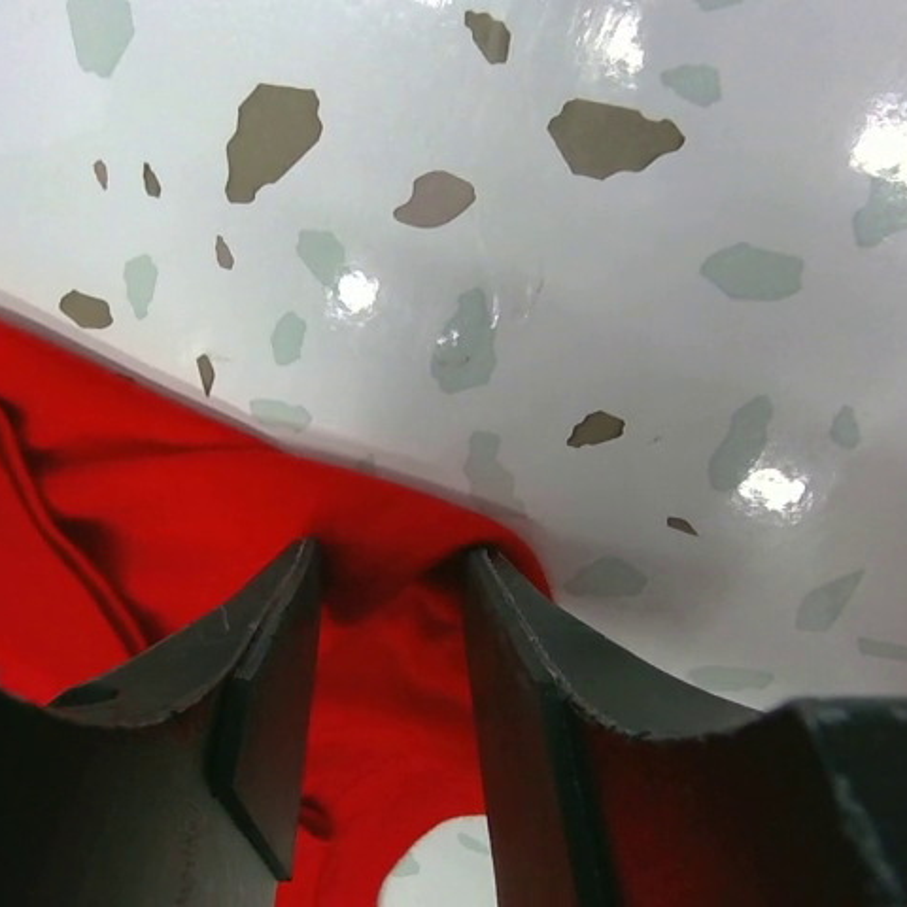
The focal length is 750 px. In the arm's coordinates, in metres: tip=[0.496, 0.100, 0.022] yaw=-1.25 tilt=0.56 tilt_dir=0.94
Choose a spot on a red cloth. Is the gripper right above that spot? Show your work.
Red cloth: pixel (0, 511)
Where the gripper would land: (394, 548)
Gap right in the picture ≈ -0.099 m
Gap up in the picture ≈ -0.007 m (measured in the arm's xy plane; from this camera angle, the point appears above the landing spot)
Picture right, in the arm's axes = (cos(yaw), sin(yaw)) = (cos(-1.25), sin(-1.25)) = (0.315, -0.949)
Picture up, in the arm's axes = (-sin(yaw), cos(yaw)) = (0.949, 0.315)
Move = gap right · picture right + gap up · picture up = -0.099 · (0.315, -0.949) + (-0.007) · (0.949, 0.315) = (-0.038, 0.092) m
New position = tip + move = (0.496, 0.100) + (-0.038, 0.092) = (0.458, 0.192) m
Length of the move = √((-0.038)² + 0.092²) = 0.100 m
Lined up (within 0.02 m)? 0.100 ≥ 0.02, so no
